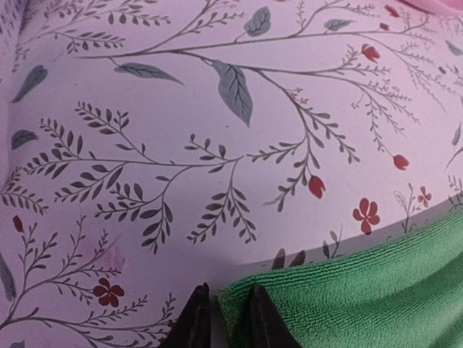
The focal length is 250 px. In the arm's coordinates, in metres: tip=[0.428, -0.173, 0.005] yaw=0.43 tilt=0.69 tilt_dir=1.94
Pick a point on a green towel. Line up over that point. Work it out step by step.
Green towel: at (391, 295)
Spot straight below the gripper: (229, 293)
Gap right in the picture ≈ 0.069 m
Gap up in the picture ≈ -0.005 m
Picture right, in the arm's axes = (cos(yaw), sin(yaw)) = (cos(0.43), sin(0.43)) = (0.909, 0.417)
Picture up, in the arm's axes = (-sin(yaw), cos(yaw)) = (-0.417, 0.909)
Move = gap right · picture right + gap up · picture up = 0.069 · (0.909, 0.417) + (-0.005) · (-0.417, 0.909) = (0.065, 0.024) m
Target = tip + move = (0.428, -0.173) + (0.065, 0.024) = (0.493, -0.149) m
Distance to move = √(0.065² + 0.024²) = 0.069 m
Lined up to begin with (within 0.02 m)? 0.069 ≥ 0.02, so no
